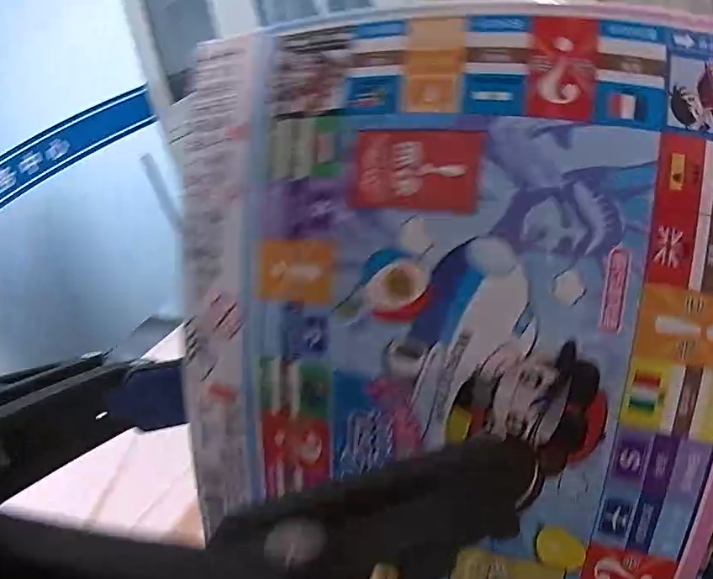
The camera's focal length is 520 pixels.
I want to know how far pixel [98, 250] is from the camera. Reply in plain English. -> Estimated at 1529 millimetres.
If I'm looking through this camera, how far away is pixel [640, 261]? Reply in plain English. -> Its depth is about 74 millimetres.
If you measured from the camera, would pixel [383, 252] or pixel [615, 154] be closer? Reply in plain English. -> It looks like pixel [615, 154] is nearer.
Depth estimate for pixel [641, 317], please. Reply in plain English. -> Roughly 74 millimetres.
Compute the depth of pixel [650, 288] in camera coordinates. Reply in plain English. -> Estimated at 73 millimetres.
